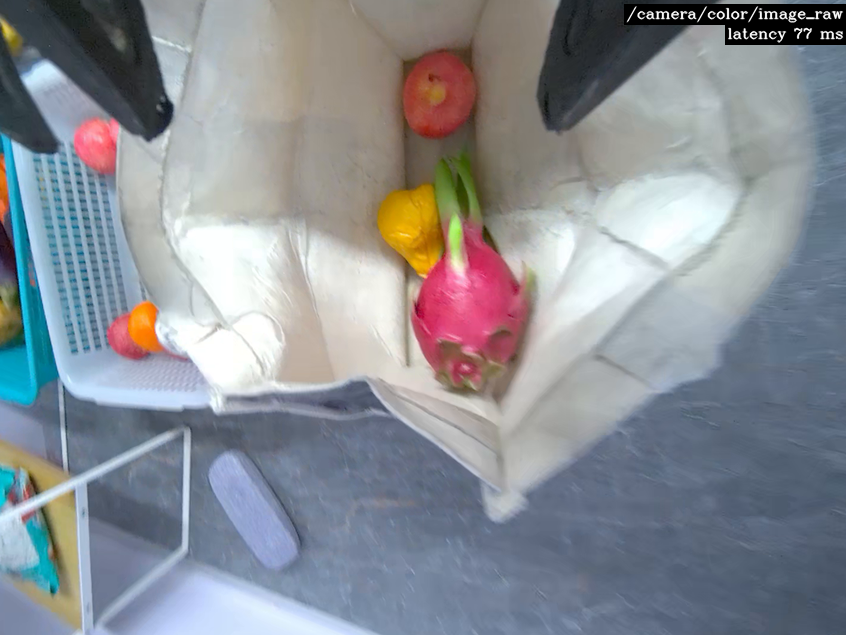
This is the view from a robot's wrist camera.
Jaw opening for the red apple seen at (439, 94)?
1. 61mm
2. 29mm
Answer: 1. 61mm
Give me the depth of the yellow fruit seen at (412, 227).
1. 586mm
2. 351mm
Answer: 2. 351mm
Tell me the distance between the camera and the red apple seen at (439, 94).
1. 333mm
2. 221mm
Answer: 1. 333mm
